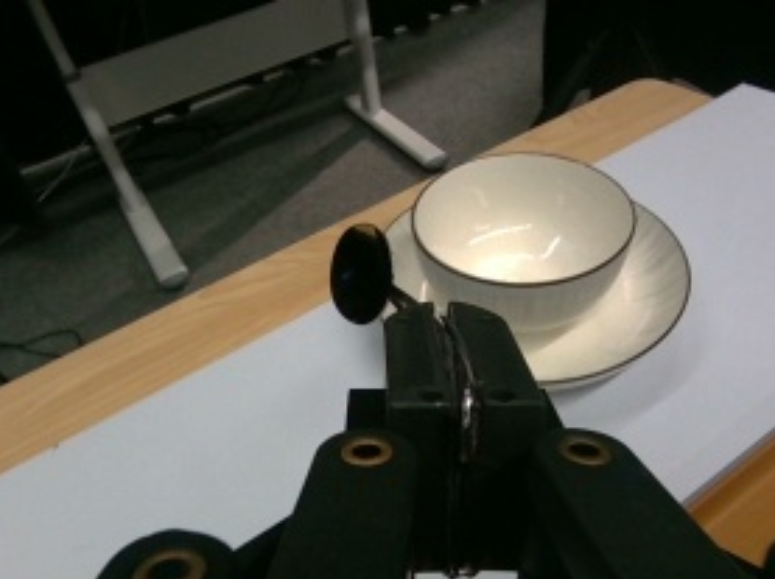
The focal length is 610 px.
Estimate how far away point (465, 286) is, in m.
0.296
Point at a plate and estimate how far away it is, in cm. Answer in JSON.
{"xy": [577, 356], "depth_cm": 32.8}
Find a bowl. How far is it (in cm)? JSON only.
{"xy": [521, 216], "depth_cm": 36.4}
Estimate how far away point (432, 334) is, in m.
0.109
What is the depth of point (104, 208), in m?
1.739
